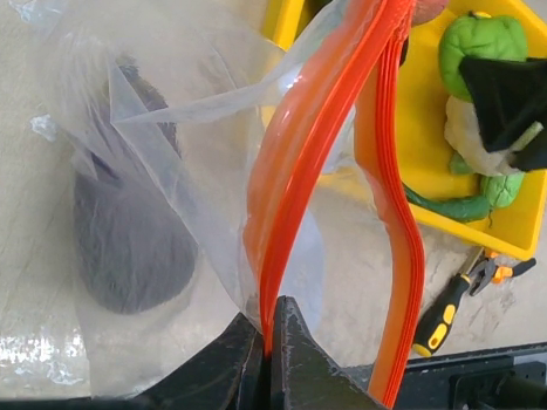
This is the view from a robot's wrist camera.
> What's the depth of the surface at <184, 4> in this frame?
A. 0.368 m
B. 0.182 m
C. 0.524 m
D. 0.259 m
A. 0.368 m
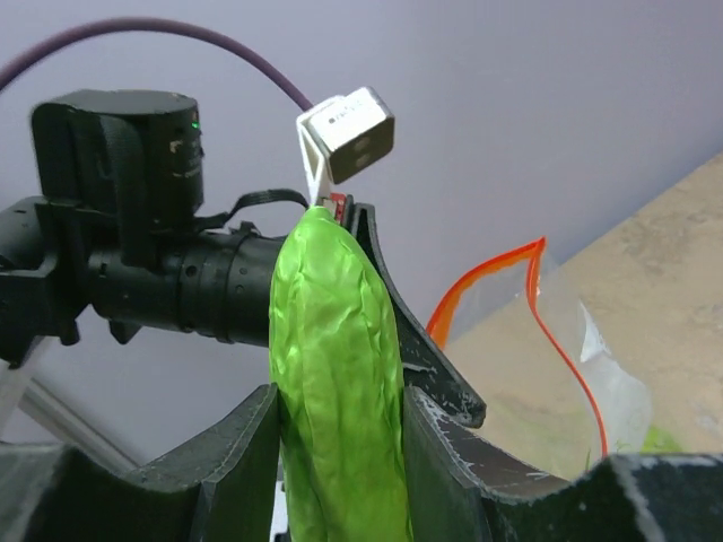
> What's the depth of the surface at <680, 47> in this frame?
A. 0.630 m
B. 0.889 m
A. 0.630 m
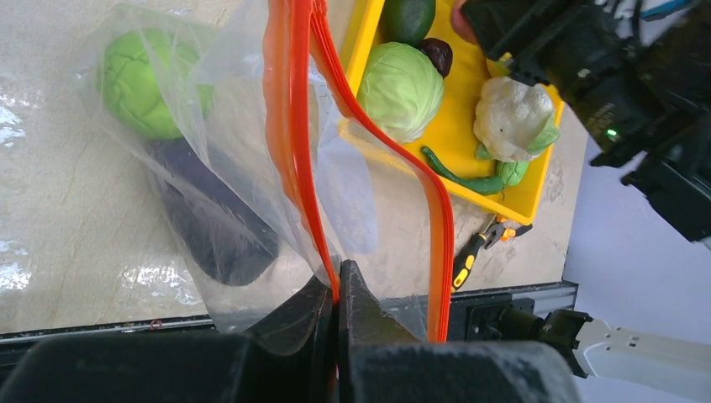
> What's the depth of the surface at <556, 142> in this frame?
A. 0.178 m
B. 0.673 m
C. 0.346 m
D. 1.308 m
B. 0.673 m
